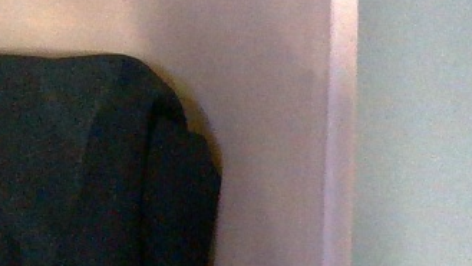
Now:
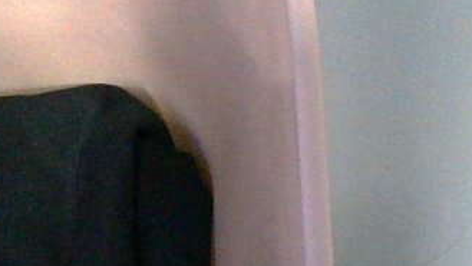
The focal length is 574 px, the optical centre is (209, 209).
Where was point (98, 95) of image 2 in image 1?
moved
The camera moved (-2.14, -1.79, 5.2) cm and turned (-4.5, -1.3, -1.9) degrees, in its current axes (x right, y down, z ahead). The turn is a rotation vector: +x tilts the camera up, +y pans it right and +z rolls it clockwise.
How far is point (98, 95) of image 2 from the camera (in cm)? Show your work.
Match in image 1: it moved, so can't triangulate
Estimated depth ≈ 18.9 cm
